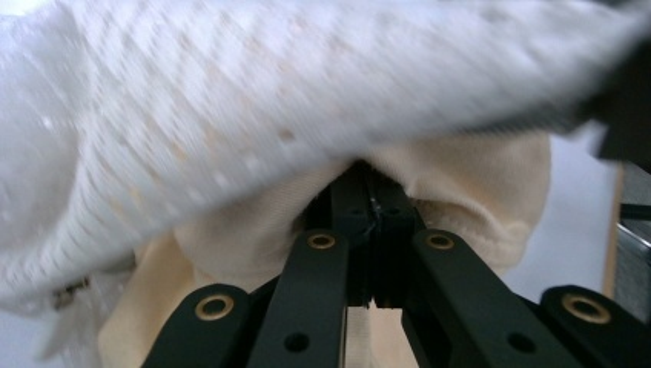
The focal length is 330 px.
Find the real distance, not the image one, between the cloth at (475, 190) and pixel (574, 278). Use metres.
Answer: 0.178
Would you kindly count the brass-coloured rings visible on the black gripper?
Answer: Four brass-coloured rings.
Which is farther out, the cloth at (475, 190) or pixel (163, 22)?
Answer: cloth at (475, 190)
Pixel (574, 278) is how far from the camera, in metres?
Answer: 0.218
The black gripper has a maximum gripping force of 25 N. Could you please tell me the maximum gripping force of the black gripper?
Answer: 25 N
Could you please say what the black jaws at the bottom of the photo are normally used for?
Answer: They are normally used for gripping and holding objects.
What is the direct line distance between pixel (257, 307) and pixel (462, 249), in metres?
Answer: 0.044
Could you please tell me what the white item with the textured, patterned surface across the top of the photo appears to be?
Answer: It appears to be a piece of white textured fabric.
